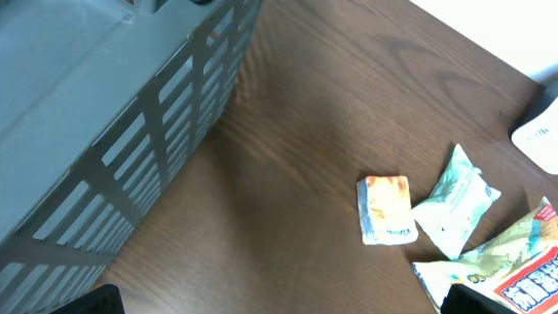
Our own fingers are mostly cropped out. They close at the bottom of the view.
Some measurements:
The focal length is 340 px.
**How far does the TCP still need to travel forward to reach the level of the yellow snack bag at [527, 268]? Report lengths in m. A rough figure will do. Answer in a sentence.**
Looking down the gripper's axis, the fingertips are behind the yellow snack bag at [527, 268] by 0.20m.

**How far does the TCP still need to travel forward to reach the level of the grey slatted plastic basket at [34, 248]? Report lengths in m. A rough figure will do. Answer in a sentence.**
Looking down the gripper's axis, the fingertips are behind the grey slatted plastic basket at [34, 248] by 0.02m.

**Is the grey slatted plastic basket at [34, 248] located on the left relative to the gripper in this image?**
yes

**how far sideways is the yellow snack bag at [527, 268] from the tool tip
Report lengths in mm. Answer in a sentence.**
The side-to-side move that centers the gripper on the yellow snack bag at [527, 268] is 254mm to the right.

